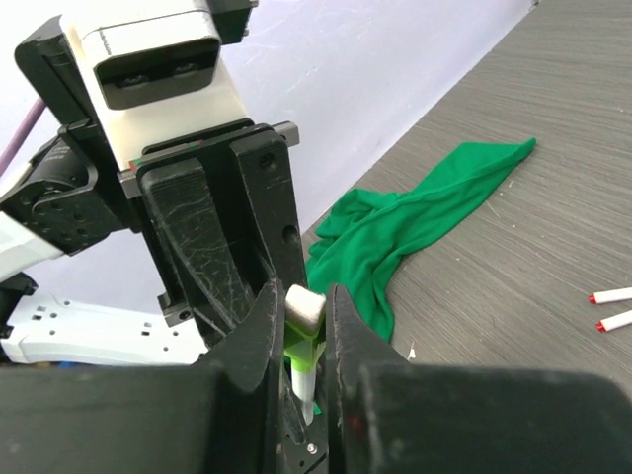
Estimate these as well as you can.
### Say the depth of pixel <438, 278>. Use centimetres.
51.0

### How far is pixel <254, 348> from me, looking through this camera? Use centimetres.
8.7

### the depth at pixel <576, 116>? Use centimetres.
53.2

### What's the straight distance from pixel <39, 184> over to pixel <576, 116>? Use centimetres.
57.7

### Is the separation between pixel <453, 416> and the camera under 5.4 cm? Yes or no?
Yes.

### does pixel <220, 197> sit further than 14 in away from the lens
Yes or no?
No.

